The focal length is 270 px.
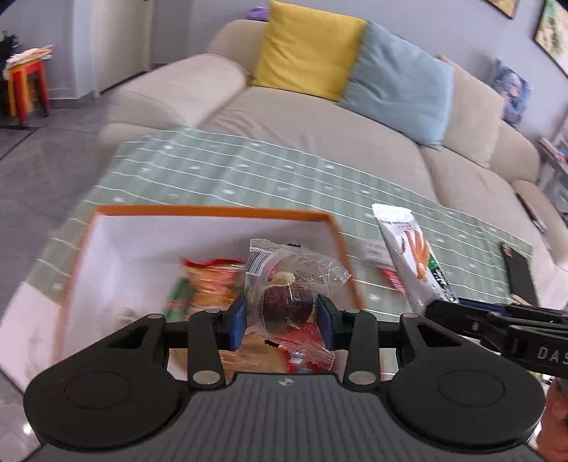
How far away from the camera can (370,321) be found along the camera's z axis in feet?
0.30

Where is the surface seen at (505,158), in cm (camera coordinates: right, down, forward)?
(116.9, -42.0, 99.6)

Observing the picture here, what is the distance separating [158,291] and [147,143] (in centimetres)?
40.0

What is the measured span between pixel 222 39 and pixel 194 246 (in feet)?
3.65

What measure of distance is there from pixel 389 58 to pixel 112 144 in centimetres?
99.1

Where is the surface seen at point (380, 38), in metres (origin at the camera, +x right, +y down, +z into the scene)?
(0.363, -0.760, 0.754)

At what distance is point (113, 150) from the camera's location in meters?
0.59

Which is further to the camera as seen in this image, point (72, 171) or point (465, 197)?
point (72, 171)

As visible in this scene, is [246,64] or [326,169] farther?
[246,64]

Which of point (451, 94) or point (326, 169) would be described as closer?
point (326, 169)

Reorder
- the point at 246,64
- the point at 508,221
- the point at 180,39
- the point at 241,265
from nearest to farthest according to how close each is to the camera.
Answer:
1. the point at 241,265
2. the point at 508,221
3. the point at 246,64
4. the point at 180,39

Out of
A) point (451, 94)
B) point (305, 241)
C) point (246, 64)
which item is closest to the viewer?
point (305, 241)

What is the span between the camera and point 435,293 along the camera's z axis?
0.15 meters

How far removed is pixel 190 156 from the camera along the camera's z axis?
54.3cm

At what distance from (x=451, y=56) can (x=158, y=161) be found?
142.0cm

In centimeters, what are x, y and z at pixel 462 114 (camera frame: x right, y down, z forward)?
(76.9, -53.1, 86.7)

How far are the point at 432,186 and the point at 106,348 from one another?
2.829ft

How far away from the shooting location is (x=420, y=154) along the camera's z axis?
849 millimetres

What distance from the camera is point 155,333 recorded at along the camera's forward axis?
0.08 meters

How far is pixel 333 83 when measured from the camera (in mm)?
913

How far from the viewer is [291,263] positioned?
140mm

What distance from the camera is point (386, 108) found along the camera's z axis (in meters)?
0.86

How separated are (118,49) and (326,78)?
2.04 metres
